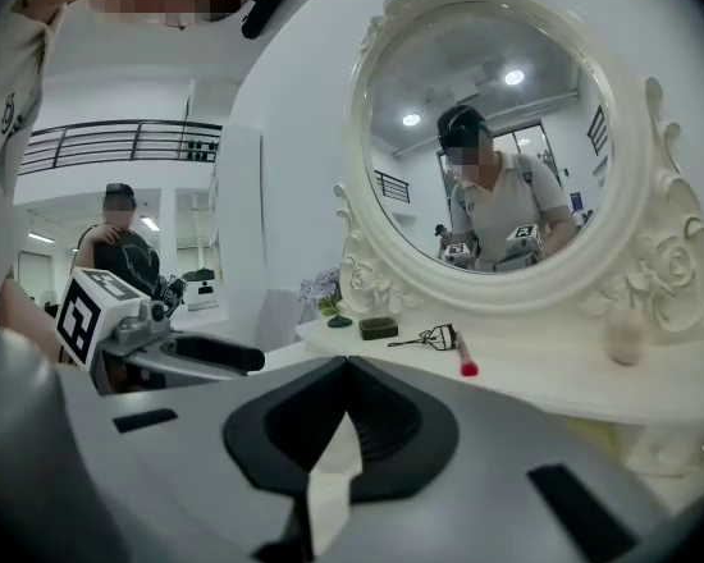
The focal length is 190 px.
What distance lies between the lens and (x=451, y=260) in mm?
299

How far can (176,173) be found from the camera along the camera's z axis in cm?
211.8

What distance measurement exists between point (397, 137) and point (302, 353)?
0.55 meters

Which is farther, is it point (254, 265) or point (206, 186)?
point (206, 186)

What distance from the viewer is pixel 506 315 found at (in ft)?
0.73

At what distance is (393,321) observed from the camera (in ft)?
1.16

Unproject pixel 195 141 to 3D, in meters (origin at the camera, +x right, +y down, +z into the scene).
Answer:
(-2.919, -2.565, 2.425)

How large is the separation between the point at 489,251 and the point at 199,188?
12.230ft

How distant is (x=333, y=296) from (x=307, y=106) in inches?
26.95

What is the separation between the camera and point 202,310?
1.17 meters

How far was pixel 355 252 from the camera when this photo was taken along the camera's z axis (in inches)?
16.81

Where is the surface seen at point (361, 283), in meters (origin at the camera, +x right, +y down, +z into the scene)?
(0.020, 0.004, 0.394)

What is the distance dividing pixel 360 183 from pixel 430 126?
0.18m

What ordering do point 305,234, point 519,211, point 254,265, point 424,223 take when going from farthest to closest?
point 254,265 > point 305,234 > point 424,223 > point 519,211

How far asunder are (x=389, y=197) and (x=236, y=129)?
120.0 centimetres

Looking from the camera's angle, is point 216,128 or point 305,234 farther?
point 216,128

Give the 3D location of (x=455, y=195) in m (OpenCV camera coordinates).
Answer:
(0.172, -0.140, 0.281)

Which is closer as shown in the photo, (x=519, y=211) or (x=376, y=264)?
(x=519, y=211)

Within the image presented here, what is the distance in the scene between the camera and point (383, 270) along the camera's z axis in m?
0.38

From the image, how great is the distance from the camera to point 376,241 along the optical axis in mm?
362

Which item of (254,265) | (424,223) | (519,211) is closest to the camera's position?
(519,211)

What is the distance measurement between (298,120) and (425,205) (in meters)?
0.67

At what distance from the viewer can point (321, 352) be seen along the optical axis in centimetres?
35.6
